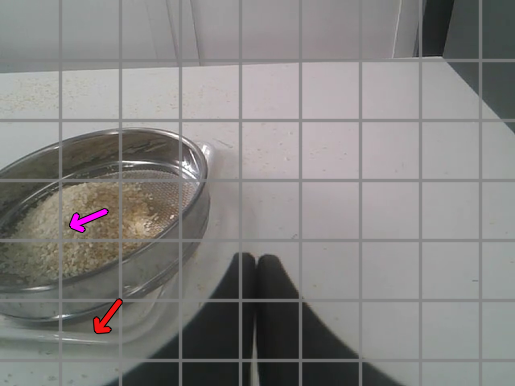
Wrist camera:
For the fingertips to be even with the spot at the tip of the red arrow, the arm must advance 14.1 centimeters.
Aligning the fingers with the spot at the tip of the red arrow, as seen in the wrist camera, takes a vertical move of 14.2 centimeters down.
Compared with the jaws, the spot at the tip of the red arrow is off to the left.
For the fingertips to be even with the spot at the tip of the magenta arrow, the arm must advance 22.8 centimeters.
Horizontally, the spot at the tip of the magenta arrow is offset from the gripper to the left.
